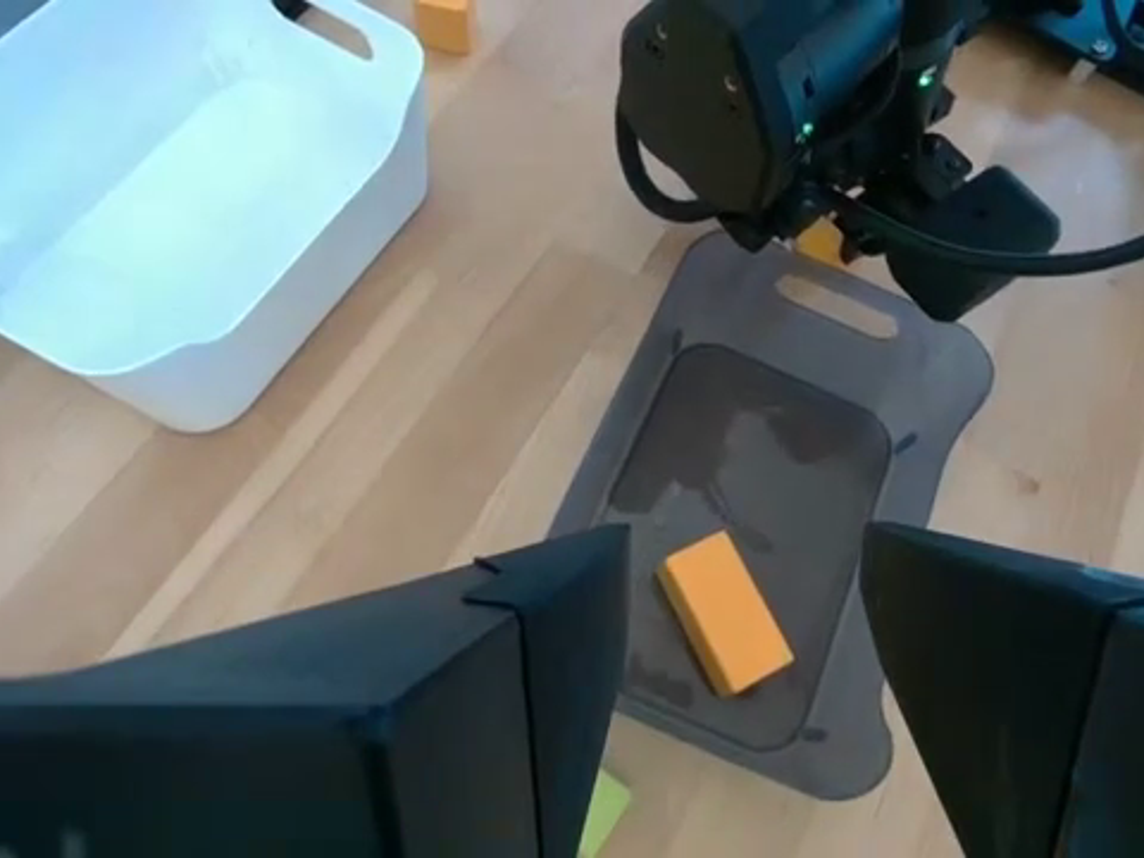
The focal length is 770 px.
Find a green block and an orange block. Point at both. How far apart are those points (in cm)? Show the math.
Green block: pixel (616, 806), depth ≈ 30.0 cm
Orange block: pixel (723, 611), depth ≈ 31.9 cm
Difference across the image ≈ 8.4 cm
Depth difference = 31.9 - 30.0 = 1.9 cm
Straight-line distance = sqrt(difference across the image^2 + depth difference^2) = sqrt(8.4^2 + 1.9^2) = 8.6 cm
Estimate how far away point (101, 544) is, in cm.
31.8
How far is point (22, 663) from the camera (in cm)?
29.8
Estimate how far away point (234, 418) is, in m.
0.344
